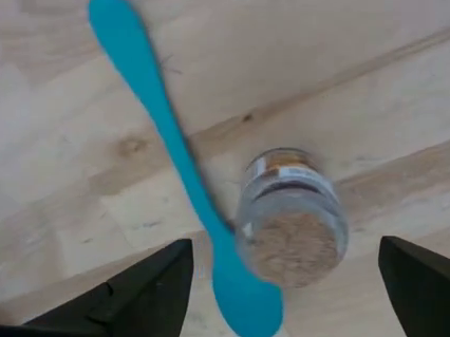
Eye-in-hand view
Input: How do I reposition the tool tip sideways and up or down so it's aimed at the teal utensil (mm)?
Output: Left by 13 millimetres, down by 62 millimetres.
Input: Tell me whether the jaws would still fall short of the teal utensil once pushed 34 millimetres along their axis. Return a boolean.
Output: True
